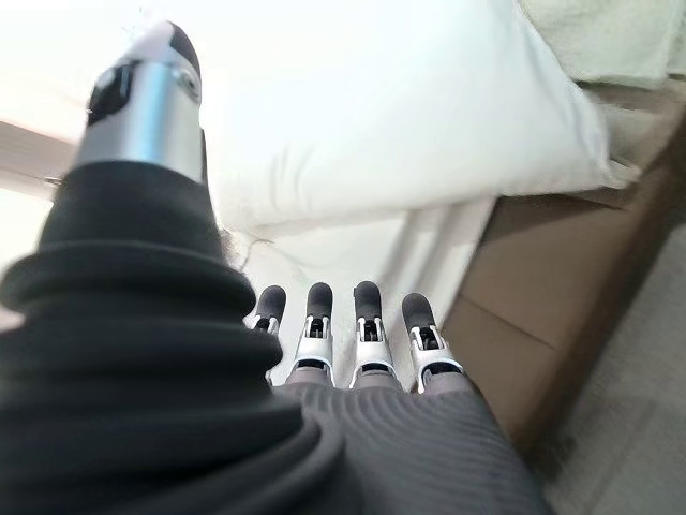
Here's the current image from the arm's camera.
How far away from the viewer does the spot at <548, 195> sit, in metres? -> approximately 0.472 m
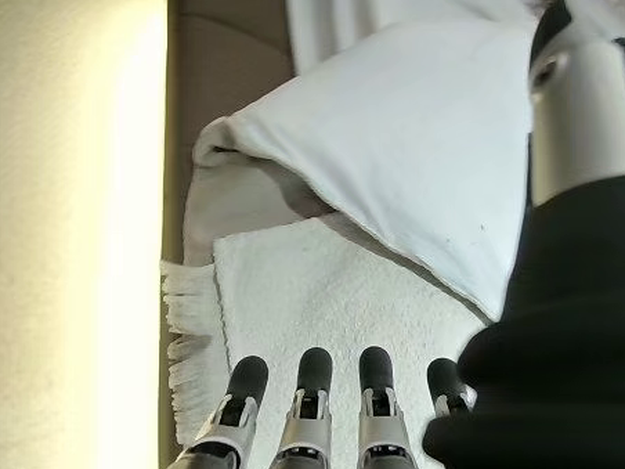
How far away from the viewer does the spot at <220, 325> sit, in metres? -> approximately 0.430 m
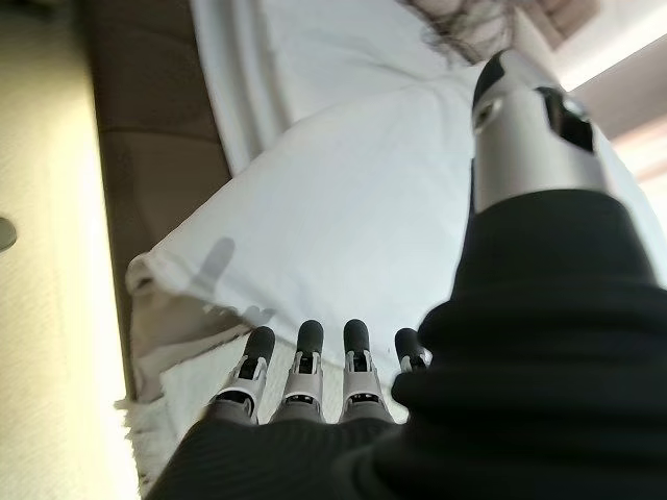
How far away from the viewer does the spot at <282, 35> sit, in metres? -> approximately 0.481 m
